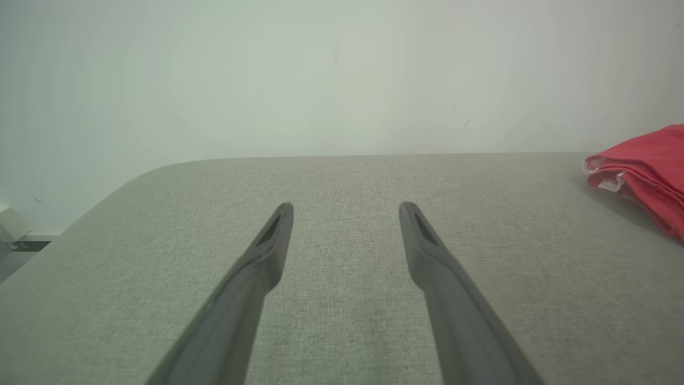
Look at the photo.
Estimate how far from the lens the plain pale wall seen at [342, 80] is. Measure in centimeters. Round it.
49 centimeters
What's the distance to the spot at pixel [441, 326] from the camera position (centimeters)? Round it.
7 centimeters
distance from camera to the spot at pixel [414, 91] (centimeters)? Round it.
50 centimeters
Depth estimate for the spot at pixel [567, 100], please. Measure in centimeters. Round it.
51 centimeters
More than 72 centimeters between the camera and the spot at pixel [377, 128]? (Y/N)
N
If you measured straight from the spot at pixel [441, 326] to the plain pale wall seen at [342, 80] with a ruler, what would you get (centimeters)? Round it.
50 centimeters
